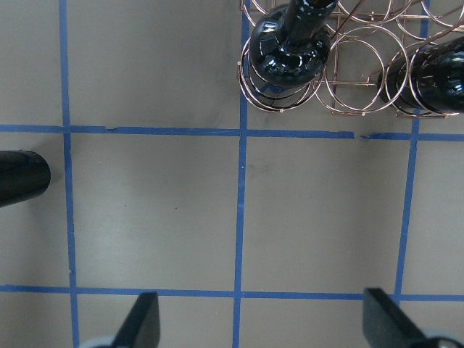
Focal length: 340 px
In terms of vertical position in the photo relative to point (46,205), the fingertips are further down.
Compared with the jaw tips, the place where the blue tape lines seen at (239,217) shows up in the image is higher.
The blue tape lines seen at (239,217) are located 12.6 inches from the end effector's fingertips.
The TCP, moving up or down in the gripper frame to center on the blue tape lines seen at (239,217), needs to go 1.3 inches down.
